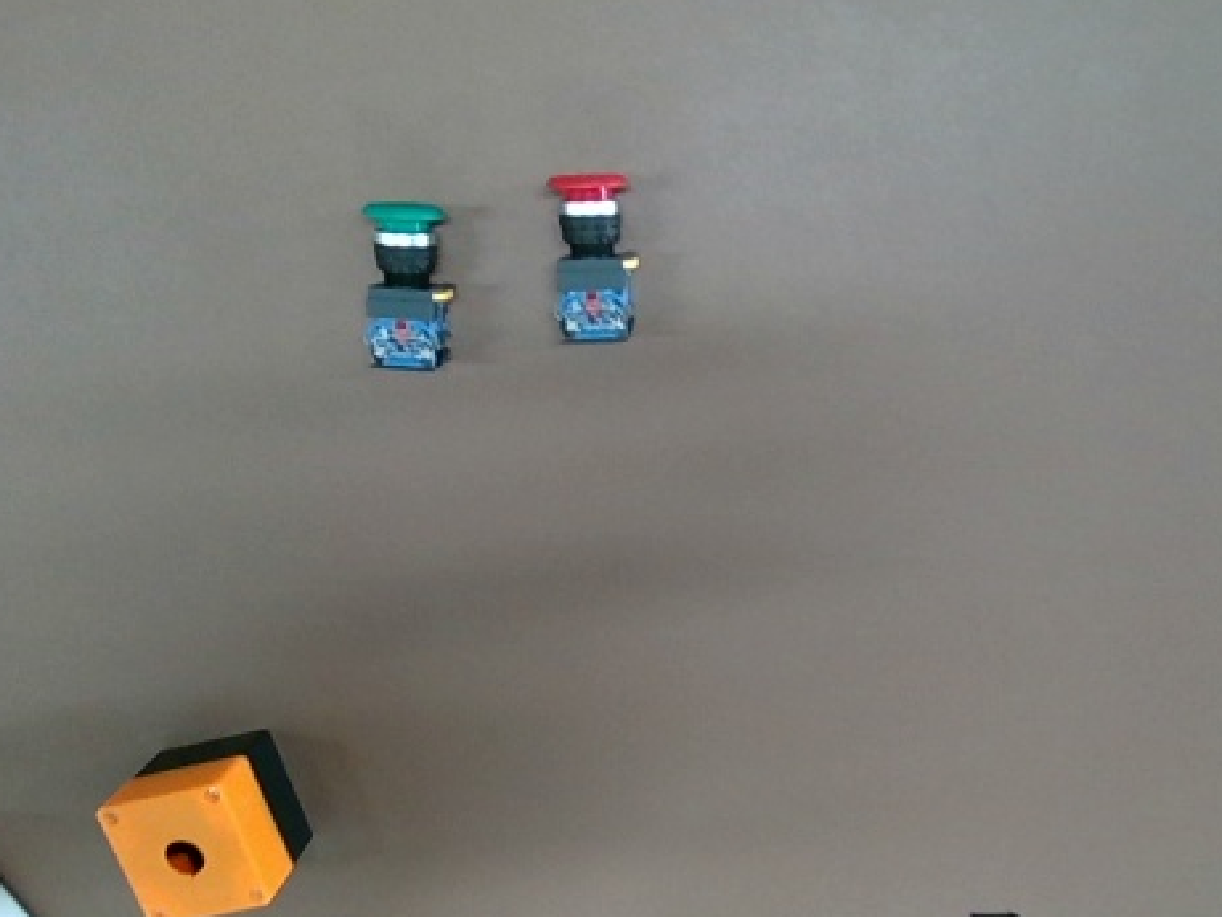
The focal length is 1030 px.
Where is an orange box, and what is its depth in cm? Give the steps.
Location: (208, 828)
Edges: (173, 750), (240, 909)
Span in pixels = sqrt((240 - 173)**2 + (909 - 750)**2) = 173 px
True span ~ 10.1 cm
Distance = focal length * true span / span in pixels = 1030 * 10.1 / 173 = 60.1 cm
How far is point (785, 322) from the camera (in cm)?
52.9
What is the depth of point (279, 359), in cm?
53.4
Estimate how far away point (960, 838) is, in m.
0.627
